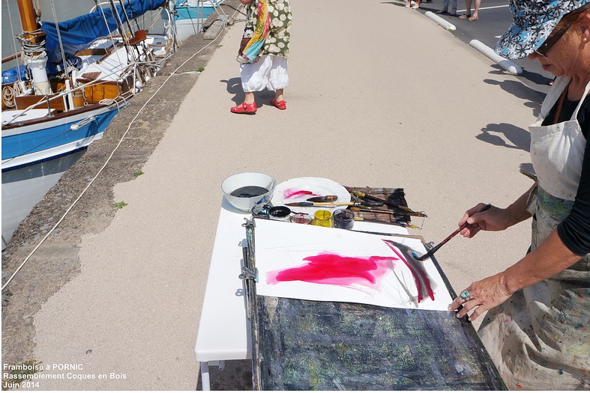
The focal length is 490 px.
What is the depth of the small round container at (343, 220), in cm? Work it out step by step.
Edges: (332, 219), (354, 219)
Real size across the view ~ 9.6 cm
Size in the image = 354 - 332 = 22 px
Distance = focal length * real size / size in the image = 490 * 9.6 / 22 = 213.8 cm
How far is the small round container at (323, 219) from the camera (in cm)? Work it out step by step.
Edges: (312, 221), (332, 221)
Real size across the view ~ 9.0 cm
Size in the image = 332 - 312 = 20 px
Distance = focal length * real size / size in the image = 490 * 9.0 / 20 = 220.5 cm
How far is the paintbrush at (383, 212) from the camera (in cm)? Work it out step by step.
Edges: (350, 208), (426, 214)
Real size across the view ~ 37.2 cm
Size in the image = sqrt((426 - 350)**2 + (214 - 208)**2) = 76 px
Distance = focal length * real size / size in the image = 490 * 37.2 / 76 = 239.8 cm
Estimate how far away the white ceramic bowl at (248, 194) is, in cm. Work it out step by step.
Edges: (221, 184), (276, 184)
Real size across the view ~ 28.2 cm
Size in the image = 276 - 221 = 55 px
Distance = focal length * real size / size in the image = 490 * 28.2 / 55 = 251.2 cm
